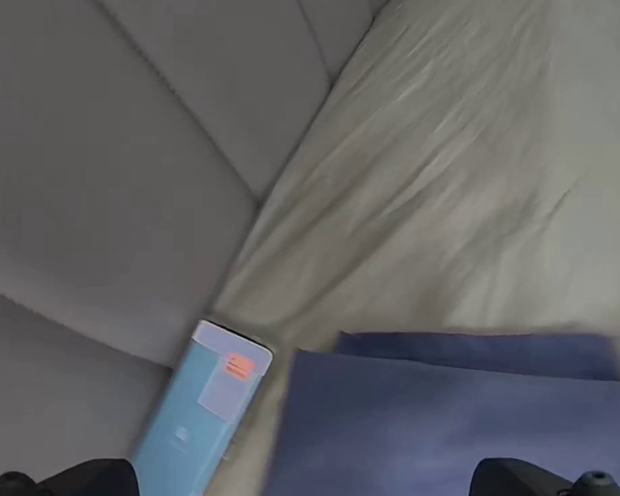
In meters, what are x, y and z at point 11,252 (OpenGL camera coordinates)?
(-0.154, 0.003, -0.160)

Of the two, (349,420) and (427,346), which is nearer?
(349,420)

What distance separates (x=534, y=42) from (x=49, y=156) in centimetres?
43.8

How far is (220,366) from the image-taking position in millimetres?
255

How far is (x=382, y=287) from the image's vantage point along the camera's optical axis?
0.254 metres

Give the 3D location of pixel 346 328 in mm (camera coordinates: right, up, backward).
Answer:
(24, -53, -248)

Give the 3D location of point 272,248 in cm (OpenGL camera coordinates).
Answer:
(-3.0, 0.0, -30.5)

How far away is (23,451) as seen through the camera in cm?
16.8

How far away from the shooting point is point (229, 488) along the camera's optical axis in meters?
0.215

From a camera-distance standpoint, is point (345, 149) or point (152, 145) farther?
point (345, 149)

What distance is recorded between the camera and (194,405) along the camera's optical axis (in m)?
0.246

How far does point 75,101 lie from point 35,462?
22.1 cm

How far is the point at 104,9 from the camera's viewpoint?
6.83 inches

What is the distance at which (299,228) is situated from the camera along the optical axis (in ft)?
1.003

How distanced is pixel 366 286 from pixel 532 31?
0.345 m

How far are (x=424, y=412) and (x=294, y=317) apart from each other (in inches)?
4.58

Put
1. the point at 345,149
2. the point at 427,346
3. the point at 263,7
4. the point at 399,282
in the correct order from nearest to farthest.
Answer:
the point at 427,346
the point at 399,282
the point at 263,7
the point at 345,149

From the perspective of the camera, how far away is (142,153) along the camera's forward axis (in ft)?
0.725

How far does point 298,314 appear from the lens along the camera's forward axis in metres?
0.266

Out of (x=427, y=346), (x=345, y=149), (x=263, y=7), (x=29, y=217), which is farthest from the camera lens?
(x=345, y=149)

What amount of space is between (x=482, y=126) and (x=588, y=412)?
23.2 centimetres

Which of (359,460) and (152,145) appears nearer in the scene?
(359,460)

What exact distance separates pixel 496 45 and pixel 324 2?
0.597 feet
